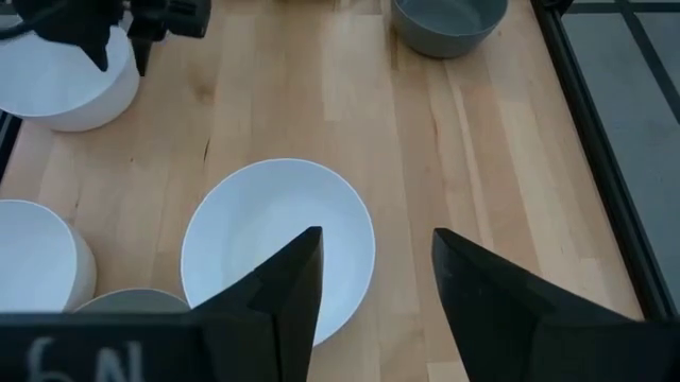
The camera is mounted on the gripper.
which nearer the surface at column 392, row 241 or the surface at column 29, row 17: the surface at column 29, row 17
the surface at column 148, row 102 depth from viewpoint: 43.9 cm
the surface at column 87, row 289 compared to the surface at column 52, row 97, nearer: the surface at column 87, row 289
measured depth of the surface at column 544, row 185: 42.2 cm
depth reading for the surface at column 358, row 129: 43.8 cm
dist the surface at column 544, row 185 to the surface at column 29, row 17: 52.9 cm
